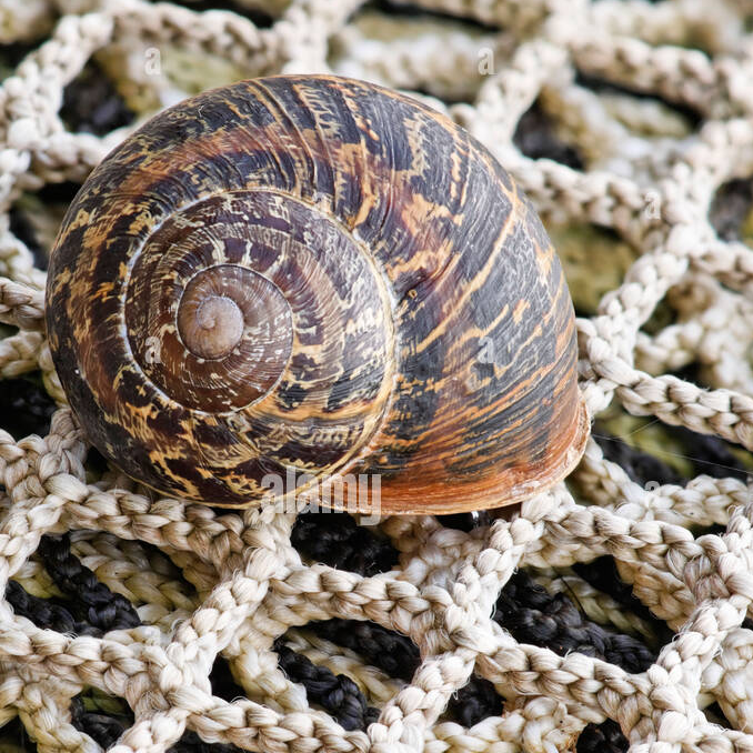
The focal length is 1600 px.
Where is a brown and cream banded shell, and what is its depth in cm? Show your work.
Position in the image: (317, 307)
Edges: (57, 242), (575, 372)
Size in pixels = √((575 - 57)² + (372 - 242)²) = 534 px
Physical size ≈ 3.1 cm
Depth = focal length · physical size / size in pixels = 1600 · 3.1 / 534 = 9.3 cm
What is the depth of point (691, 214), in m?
0.114
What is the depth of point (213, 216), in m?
0.091
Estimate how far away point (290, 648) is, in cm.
10.4
